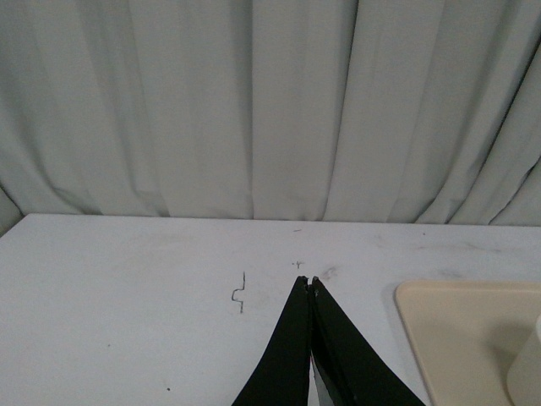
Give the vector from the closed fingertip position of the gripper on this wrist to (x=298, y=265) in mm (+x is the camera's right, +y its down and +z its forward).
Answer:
(32, 60, 379)

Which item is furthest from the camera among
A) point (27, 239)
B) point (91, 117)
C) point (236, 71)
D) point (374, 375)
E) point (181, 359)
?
point (27, 239)

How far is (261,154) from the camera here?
1.548 feet

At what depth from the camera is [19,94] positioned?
1.436 ft

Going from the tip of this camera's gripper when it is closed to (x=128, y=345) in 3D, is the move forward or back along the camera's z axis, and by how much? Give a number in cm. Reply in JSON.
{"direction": "forward", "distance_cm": 26.3}

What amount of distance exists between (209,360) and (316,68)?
34.9cm

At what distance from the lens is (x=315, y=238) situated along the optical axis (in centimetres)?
53.3

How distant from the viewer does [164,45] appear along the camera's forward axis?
1.266 ft

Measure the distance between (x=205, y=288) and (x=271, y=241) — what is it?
0.132m

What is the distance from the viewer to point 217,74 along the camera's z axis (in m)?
0.409

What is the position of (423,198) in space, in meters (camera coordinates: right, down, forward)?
(0.245, -0.015, 0.538)

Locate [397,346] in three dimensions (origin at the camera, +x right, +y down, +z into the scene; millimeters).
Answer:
(140, 152, 369)

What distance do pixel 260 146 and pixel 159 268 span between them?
0.220m

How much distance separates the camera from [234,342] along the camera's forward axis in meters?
0.371

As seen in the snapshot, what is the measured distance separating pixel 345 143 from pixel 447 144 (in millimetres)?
152

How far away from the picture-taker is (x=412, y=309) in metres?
0.412

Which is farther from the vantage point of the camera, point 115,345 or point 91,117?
point 91,117

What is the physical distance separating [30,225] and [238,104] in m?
0.410

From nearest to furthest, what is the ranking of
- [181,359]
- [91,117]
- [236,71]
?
[181,359] → [236,71] → [91,117]

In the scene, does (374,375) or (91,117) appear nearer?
(374,375)

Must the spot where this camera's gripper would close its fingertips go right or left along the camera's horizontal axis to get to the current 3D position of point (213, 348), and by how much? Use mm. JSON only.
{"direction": "left", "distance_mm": 70}

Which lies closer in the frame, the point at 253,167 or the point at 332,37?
the point at 332,37

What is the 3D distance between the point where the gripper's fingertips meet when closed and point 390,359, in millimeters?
313

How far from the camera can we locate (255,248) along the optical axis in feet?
1.674

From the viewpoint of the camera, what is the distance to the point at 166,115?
0.436 metres

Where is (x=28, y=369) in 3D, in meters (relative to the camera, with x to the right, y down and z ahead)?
(-0.246, 0.164, 0.340)

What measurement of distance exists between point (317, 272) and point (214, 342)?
0.170m
